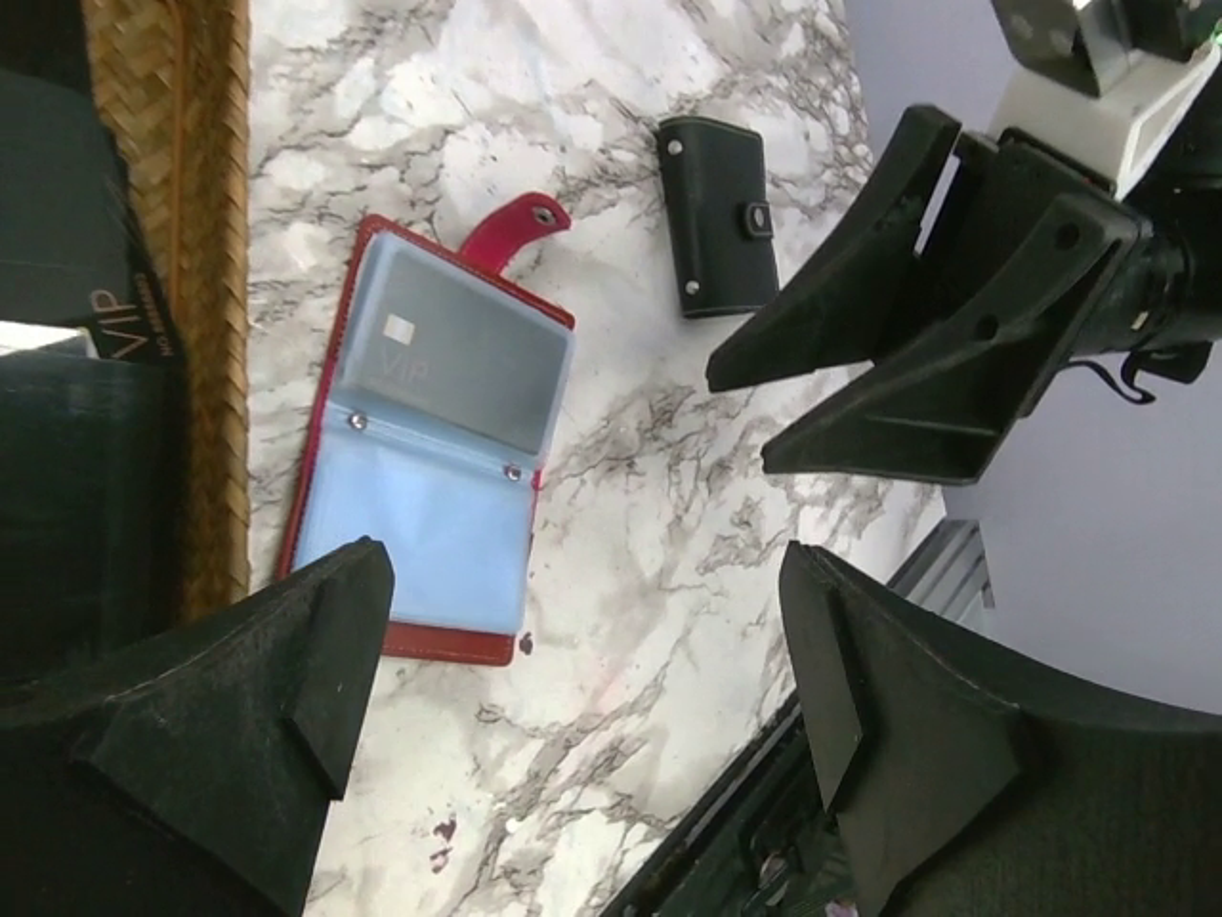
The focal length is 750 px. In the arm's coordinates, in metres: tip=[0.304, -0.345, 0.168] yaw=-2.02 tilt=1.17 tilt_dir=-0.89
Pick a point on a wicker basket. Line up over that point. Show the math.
Wicker basket: at (172, 58)
Going straight down, the gripper lands at: (281, 558)
Offset right in the picture ≈ -0.046 m
Offset up in the picture ≈ 0.155 m
Picture right, in the arm's axes = (cos(yaw), sin(yaw)) = (cos(-2.02), sin(-2.02)) = (-0.434, -0.901)
Picture up, in the arm's axes = (-sin(yaw), cos(yaw)) = (0.901, -0.434)
Move = offset right · picture right + offset up · picture up = -0.046 · (-0.434, -0.901) + 0.155 · (0.901, -0.434) = (0.160, -0.026) m
Target = tip + move = (0.304, -0.345) + (0.160, -0.026) = (0.464, -0.371) m
Distance to move = √(0.160² + (-0.026)²) = 0.162 m
Already lined up (within 0.02 m)? 0.162 ≥ 0.02, so no
